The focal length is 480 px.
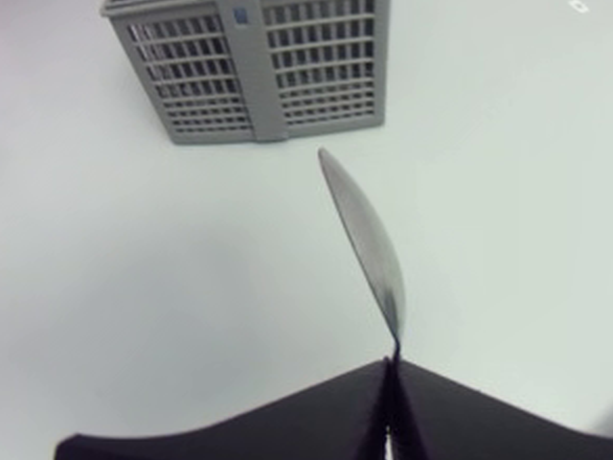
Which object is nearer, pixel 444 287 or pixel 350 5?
pixel 350 5

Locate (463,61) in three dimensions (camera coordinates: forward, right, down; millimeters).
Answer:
(321, 111, -126)

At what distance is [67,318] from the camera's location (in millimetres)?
266

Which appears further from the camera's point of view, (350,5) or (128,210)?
(128,210)

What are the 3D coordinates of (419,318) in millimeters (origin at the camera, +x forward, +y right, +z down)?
(239, 58, 46)

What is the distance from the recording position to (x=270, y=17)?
0.218m

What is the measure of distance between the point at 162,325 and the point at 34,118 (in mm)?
237

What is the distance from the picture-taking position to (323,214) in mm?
275

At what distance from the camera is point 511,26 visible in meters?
0.337

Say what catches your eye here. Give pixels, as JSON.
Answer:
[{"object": "slim silver utensil", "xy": [358, 239]}]

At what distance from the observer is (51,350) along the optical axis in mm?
258

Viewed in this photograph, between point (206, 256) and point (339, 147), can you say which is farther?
point (339, 147)

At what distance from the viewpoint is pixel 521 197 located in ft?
0.866

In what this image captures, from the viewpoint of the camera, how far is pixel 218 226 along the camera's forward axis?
0.280 m

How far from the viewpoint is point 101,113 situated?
0.342 metres

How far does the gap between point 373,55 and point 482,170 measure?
97 millimetres

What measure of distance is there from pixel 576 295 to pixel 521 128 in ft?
0.394

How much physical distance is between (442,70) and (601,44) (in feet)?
0.496
